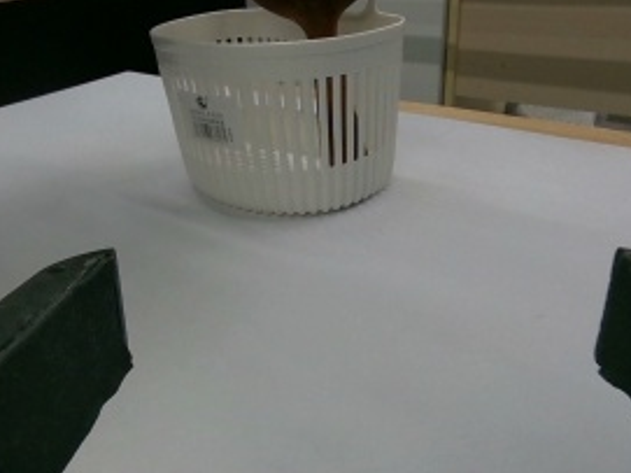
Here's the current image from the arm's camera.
[INFO] real distance the spot at pixel <506, 420> to the spot at pixel <180, 24>: 31 cm.
[INFO] real distance the spot at pixel <573, 355> to the spot at pixel <310, 145>: 17 cm.
[INFO] real distance the spot at pixel <373, 217> to the spot at pixel <136, 320>: 15 cm.
[INFO] the spot at pixel <310, 145> distance from viewpoint: 28 cm.
[INFO] the spot at pixel <573, 355> observed depth: 20 cm.
[INFO] depth to the spot at pixel <373, 217>: 30 cm.
